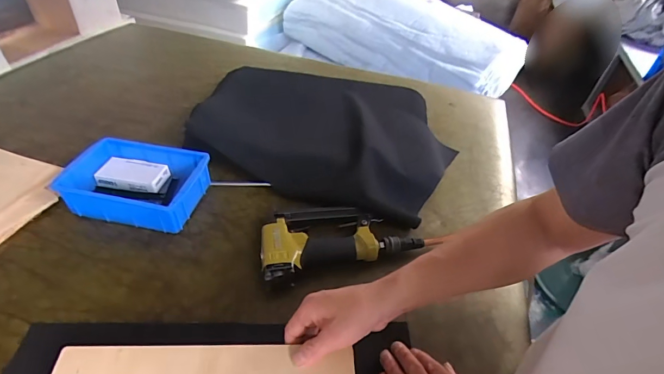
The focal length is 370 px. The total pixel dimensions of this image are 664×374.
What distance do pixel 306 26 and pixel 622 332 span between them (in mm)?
2118

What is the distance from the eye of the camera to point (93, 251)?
0.536 meters

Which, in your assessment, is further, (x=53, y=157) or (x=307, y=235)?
(x=53, y=157)

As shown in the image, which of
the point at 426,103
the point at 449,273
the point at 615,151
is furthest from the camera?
the point at 426,103

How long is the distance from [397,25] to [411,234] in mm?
1720

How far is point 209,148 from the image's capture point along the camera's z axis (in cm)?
66.6

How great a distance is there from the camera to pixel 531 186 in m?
2.211

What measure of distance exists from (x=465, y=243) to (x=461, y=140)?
0.469 metres

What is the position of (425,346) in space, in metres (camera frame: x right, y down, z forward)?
(0.123, 0.208, 0.486)

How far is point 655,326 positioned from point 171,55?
3.637 feet

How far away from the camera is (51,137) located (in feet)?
2.328

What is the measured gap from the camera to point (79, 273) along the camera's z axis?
509 mm

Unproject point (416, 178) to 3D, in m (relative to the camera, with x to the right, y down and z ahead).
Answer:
(0.157, -0.016, 0.686)

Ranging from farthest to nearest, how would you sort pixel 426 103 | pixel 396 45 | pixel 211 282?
pixel 396 45 → pixel 426 103 → pixel 211 282

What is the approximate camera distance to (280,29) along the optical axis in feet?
6.901

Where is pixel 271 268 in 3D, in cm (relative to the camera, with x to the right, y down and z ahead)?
(-8.1, 10.9, 49.9)

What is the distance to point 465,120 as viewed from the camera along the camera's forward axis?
2.973 ft

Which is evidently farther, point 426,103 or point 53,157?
point 426,103

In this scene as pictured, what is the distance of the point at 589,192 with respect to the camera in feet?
1.080

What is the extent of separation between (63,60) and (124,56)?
0.132 meters

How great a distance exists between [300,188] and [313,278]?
0.586 ft

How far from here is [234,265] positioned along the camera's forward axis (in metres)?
0.545

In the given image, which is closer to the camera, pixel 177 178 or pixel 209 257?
pixel 209 257
